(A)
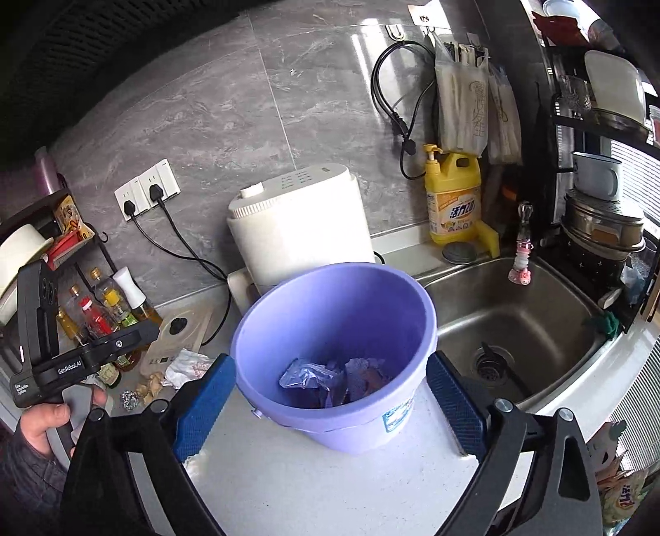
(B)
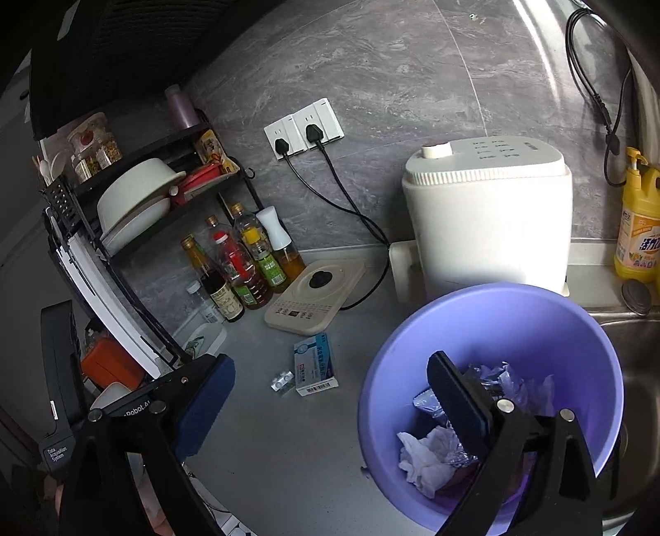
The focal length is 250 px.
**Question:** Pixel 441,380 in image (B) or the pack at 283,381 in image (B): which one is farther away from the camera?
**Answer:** the pack at 283,381 in image (B)

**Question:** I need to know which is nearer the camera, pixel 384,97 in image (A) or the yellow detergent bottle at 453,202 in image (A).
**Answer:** pixel 384,97 in image (A)

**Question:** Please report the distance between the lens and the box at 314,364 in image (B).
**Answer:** 393 mm

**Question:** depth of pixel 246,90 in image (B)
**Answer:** 433 mm

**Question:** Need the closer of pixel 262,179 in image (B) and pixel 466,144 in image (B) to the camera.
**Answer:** pixel 466,144 in image (B)

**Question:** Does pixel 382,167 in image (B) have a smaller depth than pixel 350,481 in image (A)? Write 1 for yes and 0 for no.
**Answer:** 0

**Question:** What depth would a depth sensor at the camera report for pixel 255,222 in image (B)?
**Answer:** 616 mm

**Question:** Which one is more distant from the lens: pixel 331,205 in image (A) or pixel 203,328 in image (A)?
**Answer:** pixel 203,328 in image (A)

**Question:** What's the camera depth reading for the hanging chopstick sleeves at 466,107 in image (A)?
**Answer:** 380 mm

